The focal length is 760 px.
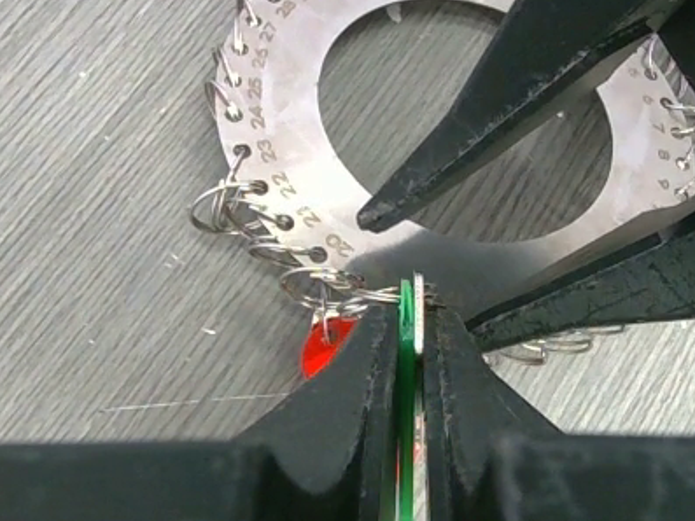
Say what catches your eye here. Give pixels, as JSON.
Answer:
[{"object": "single light green plastic-headed key", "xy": [407, 401]}]

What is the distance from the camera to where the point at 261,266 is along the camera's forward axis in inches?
8.78

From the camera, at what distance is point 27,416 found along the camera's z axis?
212 millimetres

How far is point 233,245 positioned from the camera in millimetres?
223

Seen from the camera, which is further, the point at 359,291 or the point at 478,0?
the point at 478,0

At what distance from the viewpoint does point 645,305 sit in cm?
12.4

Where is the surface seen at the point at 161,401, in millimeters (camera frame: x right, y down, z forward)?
(-50, 38, 215)

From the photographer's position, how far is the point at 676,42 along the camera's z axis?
126 mm

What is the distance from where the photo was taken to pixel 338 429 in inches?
3.34

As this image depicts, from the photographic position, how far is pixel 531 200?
23.1cm

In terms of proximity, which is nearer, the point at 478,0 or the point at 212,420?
the point at 212,420

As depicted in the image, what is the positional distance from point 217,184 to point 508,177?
0.289 ft

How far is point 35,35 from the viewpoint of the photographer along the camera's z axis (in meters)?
0.230

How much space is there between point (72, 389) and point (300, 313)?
6.4cm

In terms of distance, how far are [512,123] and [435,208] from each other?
100 mm

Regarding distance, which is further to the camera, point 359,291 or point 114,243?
point 114,243

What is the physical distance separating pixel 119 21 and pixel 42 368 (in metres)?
0.104

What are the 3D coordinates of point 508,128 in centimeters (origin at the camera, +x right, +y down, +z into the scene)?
(2.8, -2.3, 13.0)
